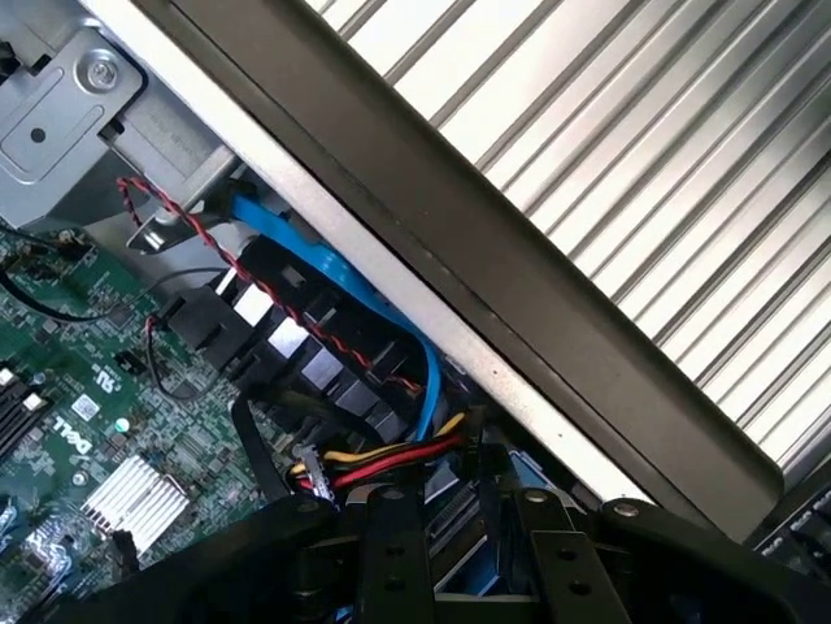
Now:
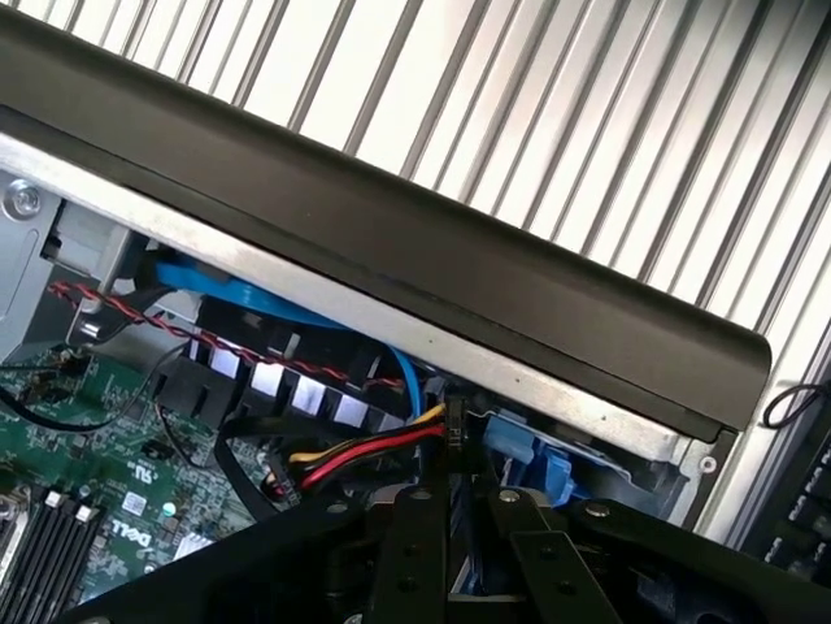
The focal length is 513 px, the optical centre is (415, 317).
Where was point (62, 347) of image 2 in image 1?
[70, 229]
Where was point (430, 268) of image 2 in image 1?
[520, 304]
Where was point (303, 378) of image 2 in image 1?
[324, 351]
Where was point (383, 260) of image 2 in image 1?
[479, 281]
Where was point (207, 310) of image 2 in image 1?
[253, 251]
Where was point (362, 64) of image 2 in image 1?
[461, 62]
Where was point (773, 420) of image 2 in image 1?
hidden
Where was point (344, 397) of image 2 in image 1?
[358, 383]
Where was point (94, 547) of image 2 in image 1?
[27, 438]
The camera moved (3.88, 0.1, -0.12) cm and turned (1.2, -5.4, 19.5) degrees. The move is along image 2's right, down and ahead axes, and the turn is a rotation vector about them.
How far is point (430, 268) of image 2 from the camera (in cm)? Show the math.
Same point in image 1: (520, 304)
Lens distortion: small
With the camera's turn undone = (520, 304) rotated by (-1.2, 5.4, -19.5) degrees = (562, 271)
Parallax in x = 562 - 430 = 132 px
Pixels from centre = 562 - 415 = 147 px
Depth = (focal length · move right - pixels from centre · move ahead) / parallax = (513 · 3.88 - 147 · (-0.12)) / 132 = (1990.44 - (-17.64)) / 132 = 2008.08 / 132 = 15.2 cm
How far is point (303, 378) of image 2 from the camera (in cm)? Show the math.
Same point in image 1: (324, 351)
Lens distortion: small
With the camera's turn undone = (324, 351) rotated by (-1.2, 5.4, -19.5) degrees = (390, 381)
Parallax in x = 390 - 303 = 87 px
Pixels from centre = 390 - 415 = -25 px
Depth = (focal length · move right - pixels from centre · move ahead) / parallax = (513 · 3.88 - (-25) · (-0.12)) / 87 = (1990.44 - 3) / 87 = 1987.44 / 87 = 22.8 cm
